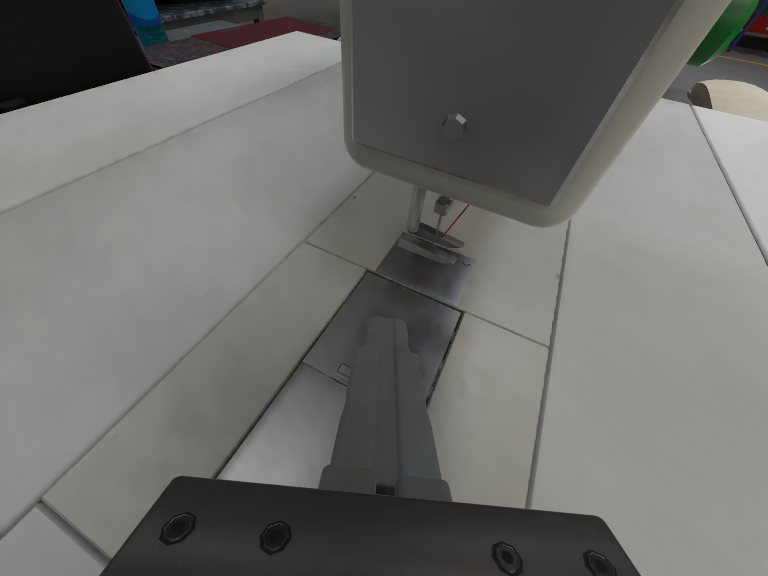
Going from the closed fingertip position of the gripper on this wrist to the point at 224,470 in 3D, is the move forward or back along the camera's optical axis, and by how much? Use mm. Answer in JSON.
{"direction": "back", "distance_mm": 37}

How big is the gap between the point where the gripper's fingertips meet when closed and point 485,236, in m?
0.12

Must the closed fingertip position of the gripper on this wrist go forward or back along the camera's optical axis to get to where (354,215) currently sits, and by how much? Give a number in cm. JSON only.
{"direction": "forward", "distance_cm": 7.2}

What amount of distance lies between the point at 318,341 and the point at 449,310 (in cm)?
8.3

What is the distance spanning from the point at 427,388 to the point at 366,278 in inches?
3.20

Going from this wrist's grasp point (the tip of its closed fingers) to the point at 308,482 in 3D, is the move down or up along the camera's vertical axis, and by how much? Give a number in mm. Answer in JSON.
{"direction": "down", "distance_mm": 61}

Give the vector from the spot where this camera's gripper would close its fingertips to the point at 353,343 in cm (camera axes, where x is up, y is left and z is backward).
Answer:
(-0.7, 1.8, -0.1)

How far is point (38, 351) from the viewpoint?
0.496 feet

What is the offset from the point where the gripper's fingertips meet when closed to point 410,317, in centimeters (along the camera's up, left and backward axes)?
(0.6, -1.5, -1.5)

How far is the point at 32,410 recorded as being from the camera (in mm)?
134

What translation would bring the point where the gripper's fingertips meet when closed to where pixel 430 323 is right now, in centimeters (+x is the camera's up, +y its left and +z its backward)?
(0.3, -2.8, -1.4)

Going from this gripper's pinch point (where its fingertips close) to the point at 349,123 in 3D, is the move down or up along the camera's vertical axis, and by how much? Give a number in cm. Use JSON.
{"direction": "up", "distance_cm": 8.3}

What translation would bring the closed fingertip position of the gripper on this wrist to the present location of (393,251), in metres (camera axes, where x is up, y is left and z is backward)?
(0.051, -0.006, -0.049)

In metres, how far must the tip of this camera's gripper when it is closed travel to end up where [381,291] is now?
0.03

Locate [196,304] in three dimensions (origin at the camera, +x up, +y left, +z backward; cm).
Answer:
(-1.0, 11.2, -17.6)

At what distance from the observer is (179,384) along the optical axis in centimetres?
14.7

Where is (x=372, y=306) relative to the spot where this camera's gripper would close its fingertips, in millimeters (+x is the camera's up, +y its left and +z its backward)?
(13, 8, -18)

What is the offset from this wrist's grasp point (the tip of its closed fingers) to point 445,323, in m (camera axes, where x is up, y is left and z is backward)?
(0.002, -0.037, -0.014)

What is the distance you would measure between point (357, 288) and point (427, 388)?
7.6 cm

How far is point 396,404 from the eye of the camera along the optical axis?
0.10 meters
